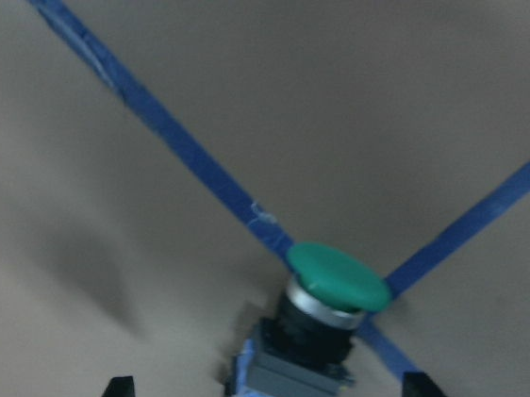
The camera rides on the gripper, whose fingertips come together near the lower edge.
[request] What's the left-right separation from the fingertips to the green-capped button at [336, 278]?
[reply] 22 mm to the right, roughly.
